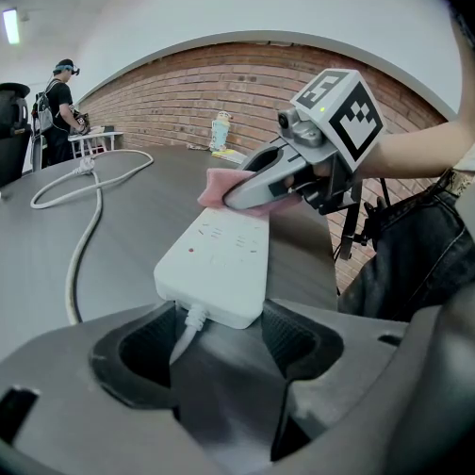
Question: Does the power strip surpass 14 centimeters in width? Return a boolean.
Answer: false

Question: Looking at this photo, is the cloth or the power strip farther from where the picture was taken?
Answer: the cloth

Question: What's the straight distance from the cloth at pixel [217, 185] over to the power strip at pixel [217, 261]? Give it in cm.
Answer: 9.3 centimeters

